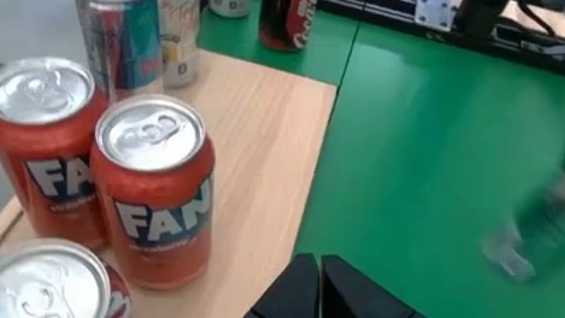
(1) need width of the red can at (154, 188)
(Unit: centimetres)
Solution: 5.8
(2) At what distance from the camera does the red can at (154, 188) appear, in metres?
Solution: 0.224
